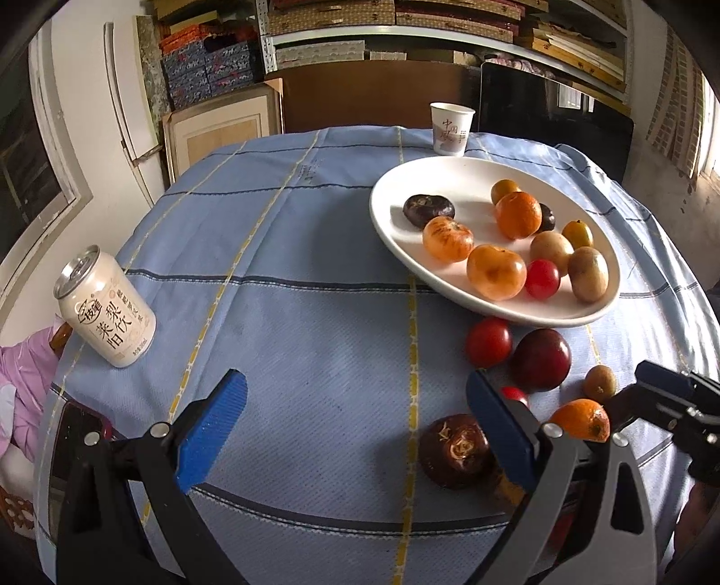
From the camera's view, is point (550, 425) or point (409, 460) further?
point (409, 460)

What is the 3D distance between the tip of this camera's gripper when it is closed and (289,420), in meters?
0.06

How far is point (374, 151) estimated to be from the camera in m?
0.41

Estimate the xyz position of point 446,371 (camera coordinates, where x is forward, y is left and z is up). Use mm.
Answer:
(165, -57, -47)

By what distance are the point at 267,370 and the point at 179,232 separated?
23.0 cm

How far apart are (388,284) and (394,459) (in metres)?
0.13

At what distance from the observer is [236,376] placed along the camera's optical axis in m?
0.10

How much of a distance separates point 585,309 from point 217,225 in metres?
0.37

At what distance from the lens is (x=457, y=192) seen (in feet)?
0.96

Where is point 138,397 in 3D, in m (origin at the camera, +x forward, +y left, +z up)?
(0.154, 0.168, -0.078)

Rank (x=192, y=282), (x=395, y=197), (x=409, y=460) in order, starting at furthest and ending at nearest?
(x=395, y=197) > (x=192, y=282) > (x=409, y=460)

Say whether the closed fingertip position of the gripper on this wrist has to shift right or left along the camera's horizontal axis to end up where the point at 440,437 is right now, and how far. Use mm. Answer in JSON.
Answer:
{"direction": "right", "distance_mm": 42}

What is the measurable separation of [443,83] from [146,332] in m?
1.31

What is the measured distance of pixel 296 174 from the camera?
0.36m

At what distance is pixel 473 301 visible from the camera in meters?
0.15

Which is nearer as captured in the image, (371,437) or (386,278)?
(371,437)

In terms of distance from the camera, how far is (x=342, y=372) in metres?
0.17

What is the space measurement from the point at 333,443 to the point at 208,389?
0.307 feet

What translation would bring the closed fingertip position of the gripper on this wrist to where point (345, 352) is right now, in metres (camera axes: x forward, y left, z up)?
(0.048, 0.007, -0.001)

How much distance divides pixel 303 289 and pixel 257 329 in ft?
0.16

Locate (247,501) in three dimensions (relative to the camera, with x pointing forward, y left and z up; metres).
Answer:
(0.116, 0.061, -0.115)

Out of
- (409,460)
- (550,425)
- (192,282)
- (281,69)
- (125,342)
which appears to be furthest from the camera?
(281,69)

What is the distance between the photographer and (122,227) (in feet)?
3.00

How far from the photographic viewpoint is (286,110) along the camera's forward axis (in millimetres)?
1011

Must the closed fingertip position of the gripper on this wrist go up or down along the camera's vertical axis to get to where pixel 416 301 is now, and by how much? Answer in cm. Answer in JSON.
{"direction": "up", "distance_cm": 3.1}

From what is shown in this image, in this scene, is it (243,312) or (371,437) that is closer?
(371,437)

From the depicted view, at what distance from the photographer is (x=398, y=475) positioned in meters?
0.13
